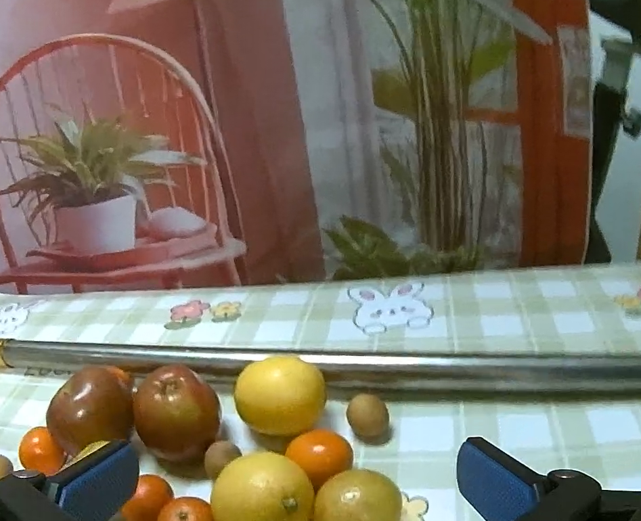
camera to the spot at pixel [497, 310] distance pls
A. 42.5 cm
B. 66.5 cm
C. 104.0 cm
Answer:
A.
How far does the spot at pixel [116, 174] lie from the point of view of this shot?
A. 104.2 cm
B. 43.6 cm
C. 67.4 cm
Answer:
C.
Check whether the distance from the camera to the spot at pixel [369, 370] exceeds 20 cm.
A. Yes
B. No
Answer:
A.
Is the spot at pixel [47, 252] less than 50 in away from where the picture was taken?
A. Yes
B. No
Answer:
A.
